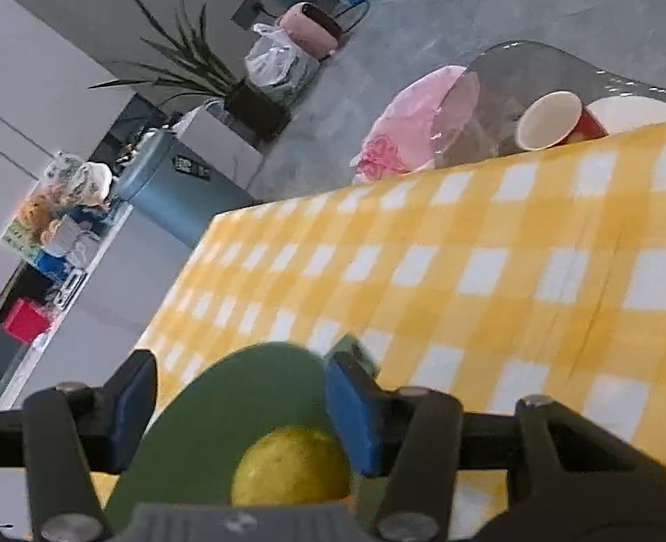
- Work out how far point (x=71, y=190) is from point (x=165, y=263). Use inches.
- about 16.8 in
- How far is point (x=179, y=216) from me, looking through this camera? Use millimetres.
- about 1622 mm
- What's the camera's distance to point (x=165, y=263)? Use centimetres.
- about 178.3 cm
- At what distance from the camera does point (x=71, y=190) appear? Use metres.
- about 1.788 m
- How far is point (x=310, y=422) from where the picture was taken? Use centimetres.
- about 28.4 cm
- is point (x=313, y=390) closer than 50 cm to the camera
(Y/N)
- Y
